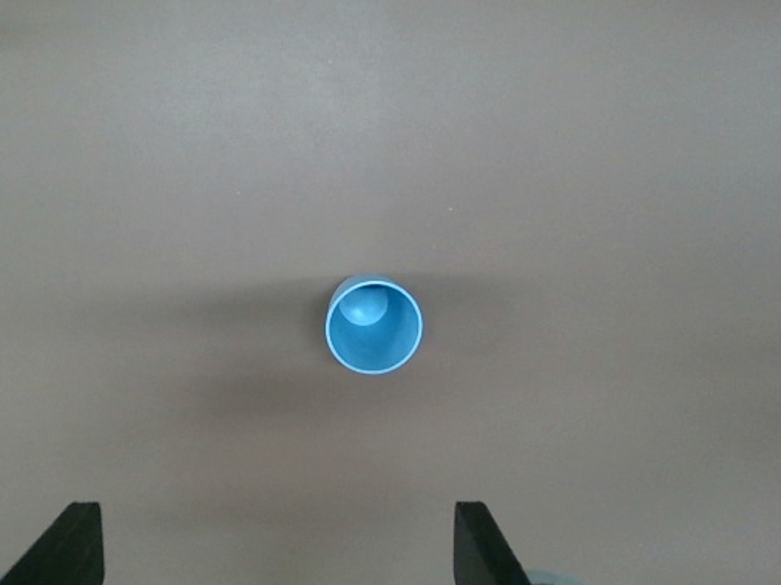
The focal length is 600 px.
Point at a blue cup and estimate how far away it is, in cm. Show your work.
Position in the image: (372, 317)
Endpoints: (326, 324), (422, 324)
Size in the image = 422 - 326 = 96 px
Actual size ≈ 9.2 cm
Distance = focal length * actual size / size in the image = 600 * 9.2 / 96 = 57.5 cm
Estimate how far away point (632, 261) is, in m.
0.573
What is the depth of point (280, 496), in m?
0.610
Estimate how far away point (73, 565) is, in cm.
13.3
